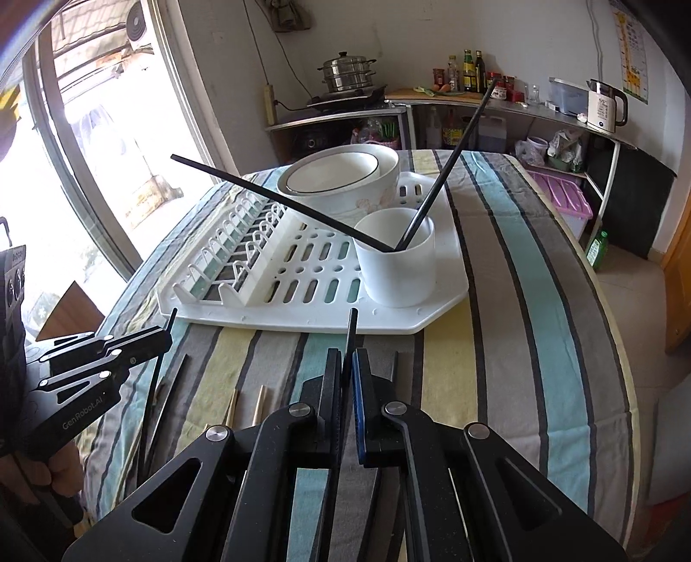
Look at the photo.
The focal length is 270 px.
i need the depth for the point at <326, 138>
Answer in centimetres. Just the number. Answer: 126.5
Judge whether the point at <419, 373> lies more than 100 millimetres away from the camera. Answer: yes
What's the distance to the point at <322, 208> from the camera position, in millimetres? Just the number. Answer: 269
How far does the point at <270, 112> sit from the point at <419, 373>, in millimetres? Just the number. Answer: 1422
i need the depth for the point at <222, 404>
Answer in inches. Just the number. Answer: 8.2
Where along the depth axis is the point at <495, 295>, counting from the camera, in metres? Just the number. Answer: 0.228
